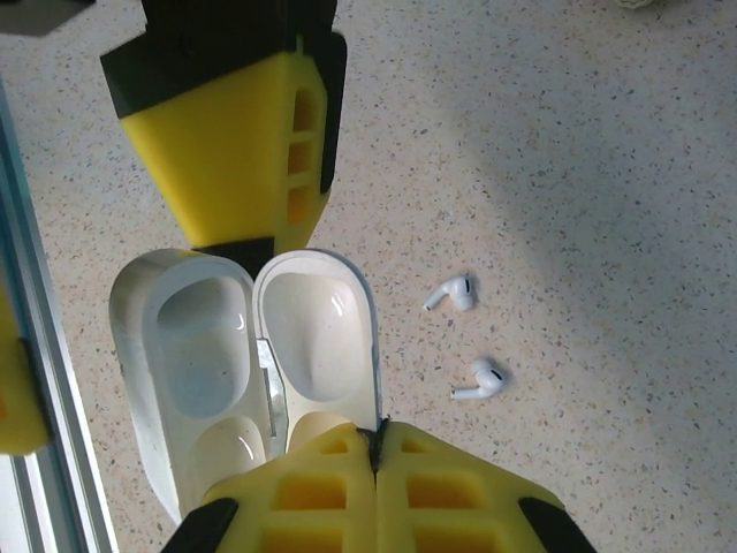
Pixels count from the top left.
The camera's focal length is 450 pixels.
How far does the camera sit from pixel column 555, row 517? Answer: 0.057 m.
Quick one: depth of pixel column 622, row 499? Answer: 0.255 m.
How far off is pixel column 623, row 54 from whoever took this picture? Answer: 0.310 m.
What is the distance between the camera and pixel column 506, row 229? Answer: 0.296 m.
